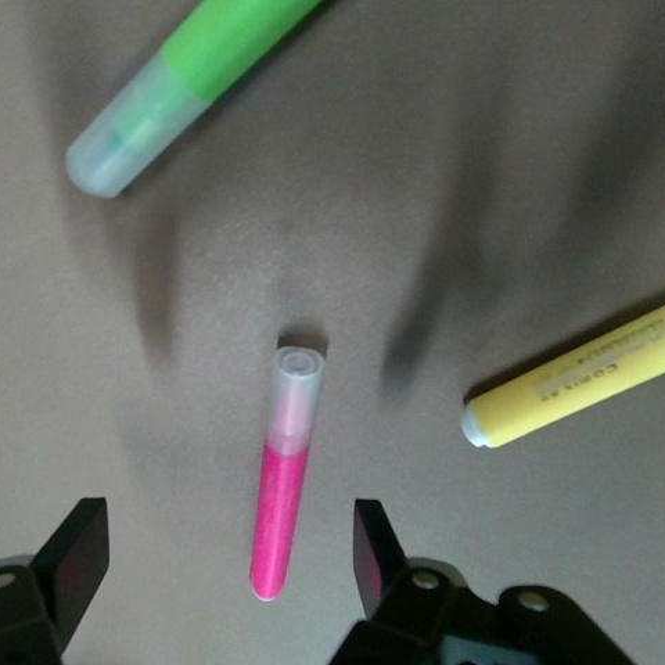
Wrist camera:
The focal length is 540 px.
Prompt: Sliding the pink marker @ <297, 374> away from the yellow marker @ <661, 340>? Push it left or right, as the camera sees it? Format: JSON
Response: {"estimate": "left"}

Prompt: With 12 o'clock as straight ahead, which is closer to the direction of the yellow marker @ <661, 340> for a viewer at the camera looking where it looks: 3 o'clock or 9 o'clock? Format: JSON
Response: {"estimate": "3 o'clock"}

